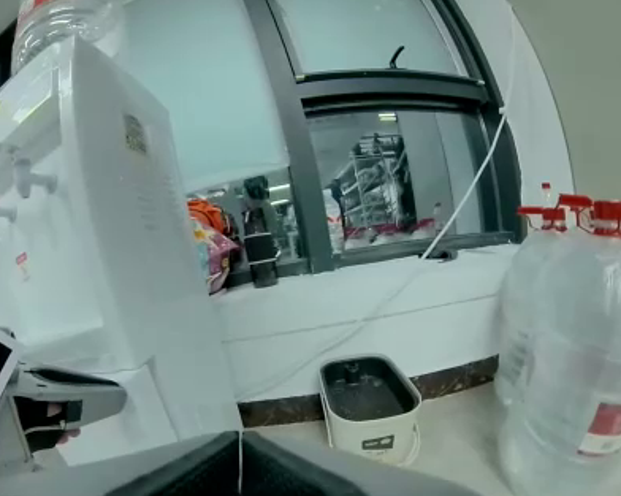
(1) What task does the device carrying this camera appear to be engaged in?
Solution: Unclear; possibly a task near a water dispenser
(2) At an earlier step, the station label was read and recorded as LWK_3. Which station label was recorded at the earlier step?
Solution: LWK_3
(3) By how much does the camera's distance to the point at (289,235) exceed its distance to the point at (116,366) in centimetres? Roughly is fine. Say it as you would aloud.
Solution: seventy-five centimetres
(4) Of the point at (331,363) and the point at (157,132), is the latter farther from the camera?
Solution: no
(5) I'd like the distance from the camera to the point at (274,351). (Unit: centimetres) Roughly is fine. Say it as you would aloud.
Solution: fifty-four centimetres
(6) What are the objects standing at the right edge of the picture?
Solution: Large clear plastic bottles
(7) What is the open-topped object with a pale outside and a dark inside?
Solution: It is a small bin or bucket.
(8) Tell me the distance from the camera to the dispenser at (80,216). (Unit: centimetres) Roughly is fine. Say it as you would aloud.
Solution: seventeen centimetres
